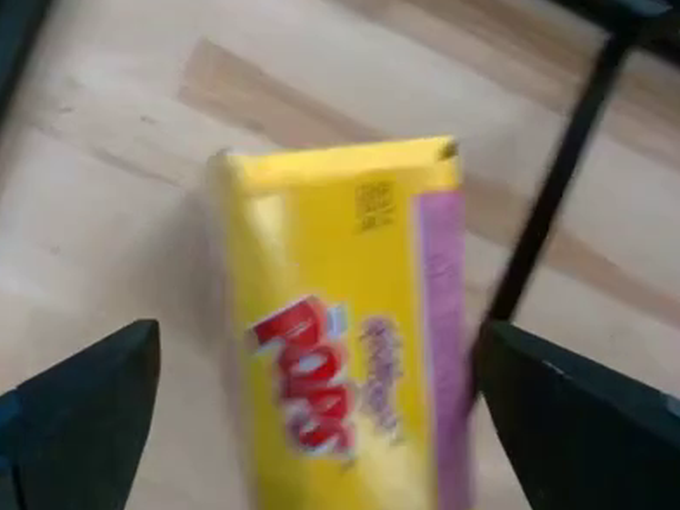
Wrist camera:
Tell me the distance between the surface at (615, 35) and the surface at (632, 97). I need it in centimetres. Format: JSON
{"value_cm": 2.6}
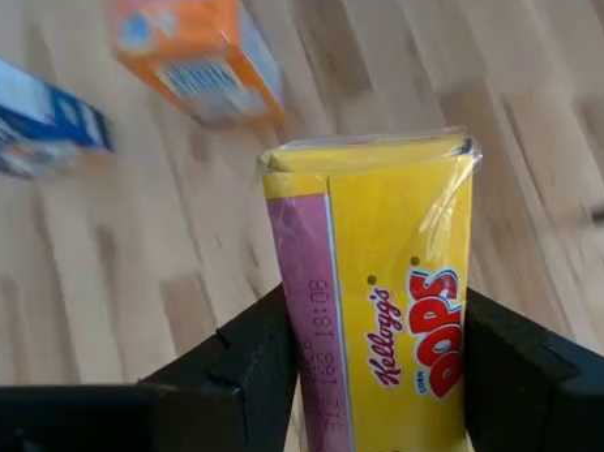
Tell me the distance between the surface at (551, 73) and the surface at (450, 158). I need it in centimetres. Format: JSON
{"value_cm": 30.3}
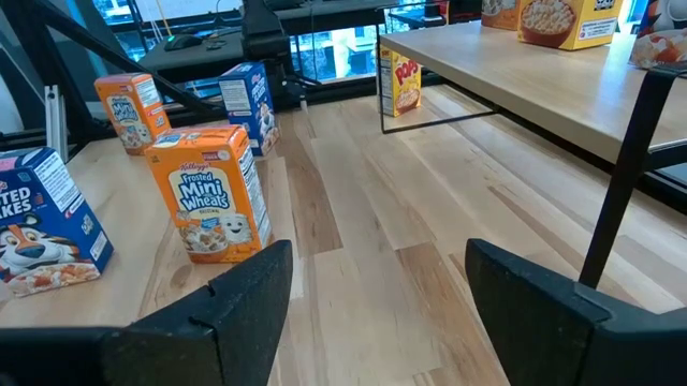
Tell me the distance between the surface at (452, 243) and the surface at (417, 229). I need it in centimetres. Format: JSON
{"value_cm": 3.8}
